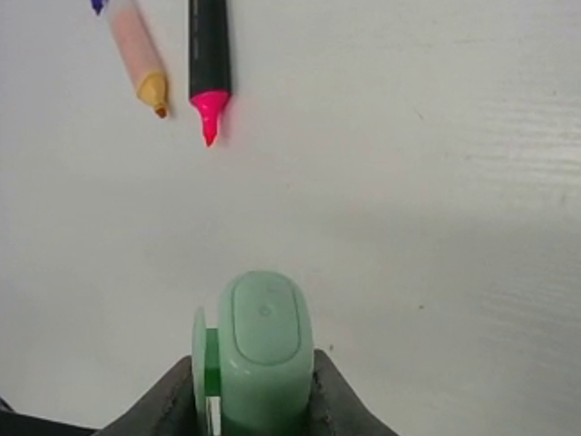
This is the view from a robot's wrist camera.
Prompt: From where the camera is, is the spot at pixel column 406, row 302 the more distant one compared to the mint pen cap near column 260, row 359?
Response: Yes

Prompt: What is the true 3D distance from the spot at pixel column 128, row 381 to the mint pen cap near column 260, row 359?
Response: 39.1 centimetres

Prompt: Report the point-to-point distance between the spot at pixel column 26, row 363 and the spot at pixel column 298, row 76.
Response: 41.2 centimetres

Prompt: At what distance from the camera does the spot at pixel column 298, row 76 appear?
Response: 34.4 centimetres

Prompt: I'd like to know how much farther the spot at pixel column 26, row 363 is than the spot at pixel column 535, row 383 from where the camera is.
Response: 37.3 centimetres

Prompt: what is distance of the spot at pixel column 128, row 381 to the camera
Response: 47.1 centimetres

